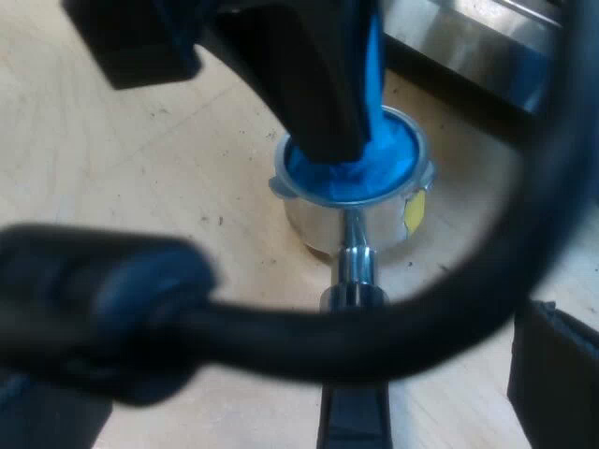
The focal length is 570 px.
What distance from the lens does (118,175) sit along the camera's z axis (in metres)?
0.27

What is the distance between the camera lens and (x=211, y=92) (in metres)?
0.30

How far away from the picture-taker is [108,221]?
0.25m

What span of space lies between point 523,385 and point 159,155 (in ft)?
0.69

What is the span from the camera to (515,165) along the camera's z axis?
0.27 meters

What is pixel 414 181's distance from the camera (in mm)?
207

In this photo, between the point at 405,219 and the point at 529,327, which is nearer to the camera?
the point at 529,327

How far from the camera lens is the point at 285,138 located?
212 millimetres

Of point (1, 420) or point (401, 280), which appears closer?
point (1, 420)

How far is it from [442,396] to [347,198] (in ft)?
0.25

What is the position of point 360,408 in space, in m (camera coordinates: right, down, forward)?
(0.016, 0.051, 0.169)

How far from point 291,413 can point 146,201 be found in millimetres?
117

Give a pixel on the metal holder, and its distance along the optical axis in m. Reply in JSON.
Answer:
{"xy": [323, 223], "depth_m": 0.211}

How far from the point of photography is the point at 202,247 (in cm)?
22.5

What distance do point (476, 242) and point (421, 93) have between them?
0.09m

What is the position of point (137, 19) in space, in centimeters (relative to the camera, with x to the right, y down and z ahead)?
(-3.2, -4.1, 11.0)

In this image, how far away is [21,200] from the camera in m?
0.26

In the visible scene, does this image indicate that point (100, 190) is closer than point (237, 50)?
No
